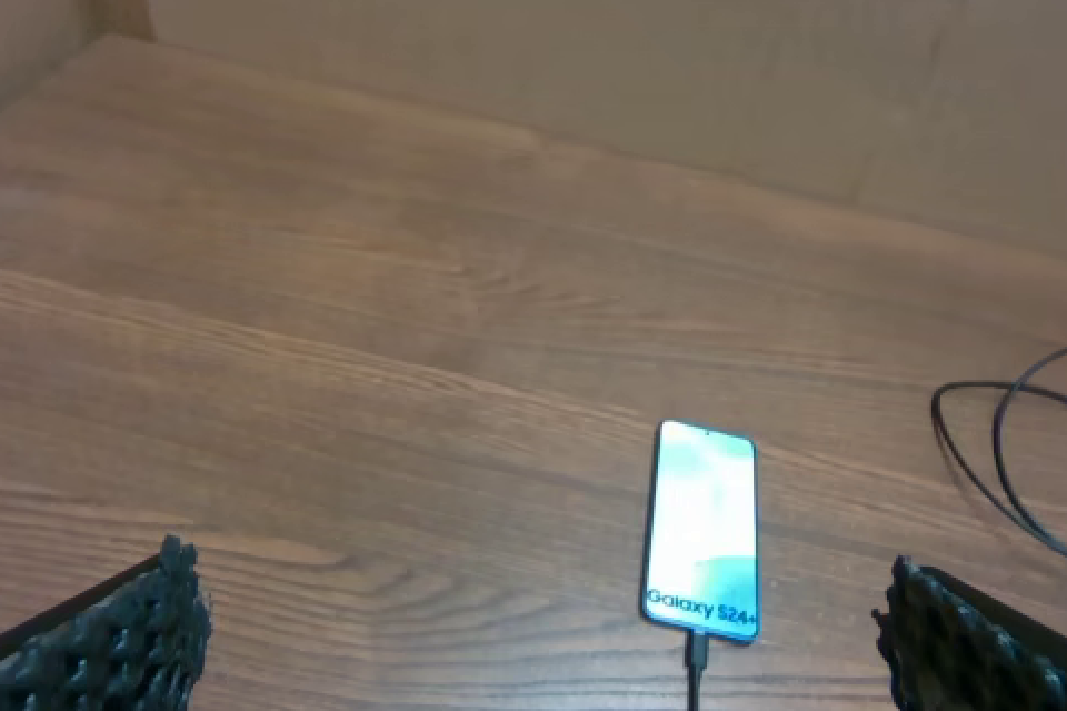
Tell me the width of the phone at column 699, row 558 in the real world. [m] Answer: 0.077 meters
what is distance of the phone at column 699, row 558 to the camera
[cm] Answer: 47.6 centimeters
